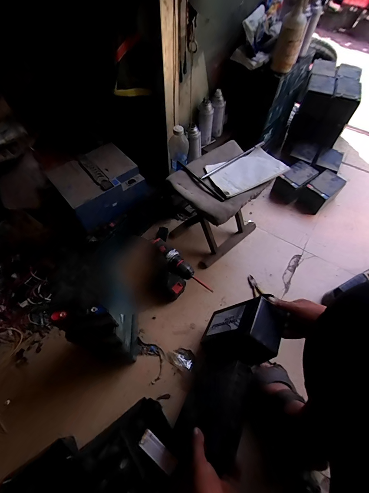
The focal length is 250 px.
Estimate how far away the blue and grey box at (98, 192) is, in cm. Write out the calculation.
Edges: (68, 204), (134, 162)
Real size ≈ 24.0 cm
Size in the image = √((134 - 68)² + (204 - 162)²) = 78 px
Distance = focal length × real size / size in the image = 250 × 24.0 / 78 = 76.9 cm
